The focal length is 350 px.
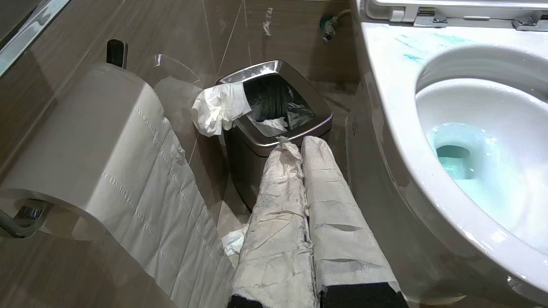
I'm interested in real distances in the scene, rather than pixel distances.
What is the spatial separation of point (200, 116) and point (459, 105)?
0.480 meters

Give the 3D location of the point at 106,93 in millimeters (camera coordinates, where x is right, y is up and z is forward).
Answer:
(-109, 39, 224)

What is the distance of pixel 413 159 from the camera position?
44.8 centimetres

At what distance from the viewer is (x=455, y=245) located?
0.389m

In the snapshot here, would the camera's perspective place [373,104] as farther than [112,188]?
Yes

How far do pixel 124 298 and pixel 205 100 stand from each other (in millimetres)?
380

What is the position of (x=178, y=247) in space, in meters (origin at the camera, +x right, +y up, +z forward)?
(-0.085, -0.084, 0.304)

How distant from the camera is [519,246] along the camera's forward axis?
0.369m

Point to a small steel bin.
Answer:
(274, 127)

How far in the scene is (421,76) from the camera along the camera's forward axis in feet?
1.885

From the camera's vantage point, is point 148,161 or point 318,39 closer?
point 148,161

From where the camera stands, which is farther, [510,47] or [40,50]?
[510,47]

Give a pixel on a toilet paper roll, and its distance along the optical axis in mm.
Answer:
(82, 149), 199 mm

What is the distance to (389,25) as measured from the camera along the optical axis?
62.8 centimetres

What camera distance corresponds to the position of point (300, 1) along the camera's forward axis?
3.296 feet

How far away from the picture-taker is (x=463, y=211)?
15.67 inches

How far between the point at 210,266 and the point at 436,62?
48.4cm

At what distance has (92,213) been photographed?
0.186m

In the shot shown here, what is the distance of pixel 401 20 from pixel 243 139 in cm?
34.7
